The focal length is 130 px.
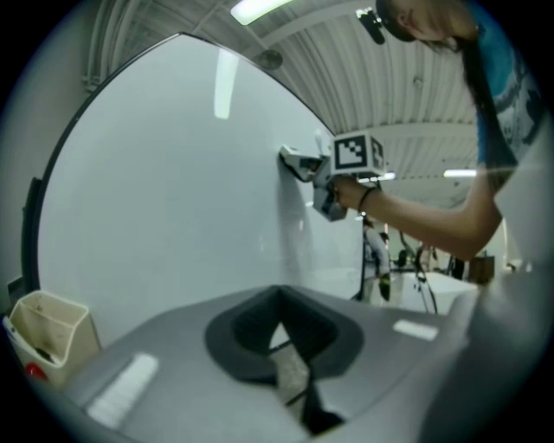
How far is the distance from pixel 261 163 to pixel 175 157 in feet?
0.598

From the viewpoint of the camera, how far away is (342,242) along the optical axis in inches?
21.23

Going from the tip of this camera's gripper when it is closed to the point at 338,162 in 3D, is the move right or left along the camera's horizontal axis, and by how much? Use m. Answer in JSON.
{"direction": "right", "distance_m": 0.095}

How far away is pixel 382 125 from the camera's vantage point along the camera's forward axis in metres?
1.454

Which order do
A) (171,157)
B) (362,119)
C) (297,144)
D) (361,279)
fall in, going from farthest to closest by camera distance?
(362,119), (361,279), (297,144), (171,157)

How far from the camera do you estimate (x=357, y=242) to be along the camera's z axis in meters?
0.685

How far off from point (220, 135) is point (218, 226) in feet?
0.617

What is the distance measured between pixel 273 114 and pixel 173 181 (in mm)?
343

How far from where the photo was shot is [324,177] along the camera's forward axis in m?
0.235

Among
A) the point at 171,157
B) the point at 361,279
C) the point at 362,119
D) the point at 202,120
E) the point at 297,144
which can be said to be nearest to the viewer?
the point at 171,157

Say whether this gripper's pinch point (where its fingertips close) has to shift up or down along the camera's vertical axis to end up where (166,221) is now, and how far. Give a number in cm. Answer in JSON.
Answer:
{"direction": "up", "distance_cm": 5.3}

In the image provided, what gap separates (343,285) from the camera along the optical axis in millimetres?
532

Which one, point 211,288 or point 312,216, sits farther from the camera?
point 312,216

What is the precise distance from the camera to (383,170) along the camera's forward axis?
0.185 m

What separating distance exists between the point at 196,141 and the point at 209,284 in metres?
0.261

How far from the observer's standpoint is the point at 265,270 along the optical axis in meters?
0.274

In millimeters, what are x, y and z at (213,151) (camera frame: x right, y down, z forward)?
(-126, -134, 220)

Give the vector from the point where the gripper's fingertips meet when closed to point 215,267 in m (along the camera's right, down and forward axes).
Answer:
(-0.118, 0.029, 0.099)

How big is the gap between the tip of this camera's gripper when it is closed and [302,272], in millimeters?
265

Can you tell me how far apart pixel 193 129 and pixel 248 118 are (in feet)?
0.486

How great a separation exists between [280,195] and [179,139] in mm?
244

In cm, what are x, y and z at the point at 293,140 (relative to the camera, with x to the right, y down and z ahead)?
(4.6, -25.9, 37.9)

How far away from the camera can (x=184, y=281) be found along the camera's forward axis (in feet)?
0.566

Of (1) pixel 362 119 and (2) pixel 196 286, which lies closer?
(2) pixel 196 286

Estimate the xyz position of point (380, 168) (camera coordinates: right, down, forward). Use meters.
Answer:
(0.170, -0.089, 0.177)

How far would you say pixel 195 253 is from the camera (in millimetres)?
189

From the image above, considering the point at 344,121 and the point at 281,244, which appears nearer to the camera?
the point at 281,244
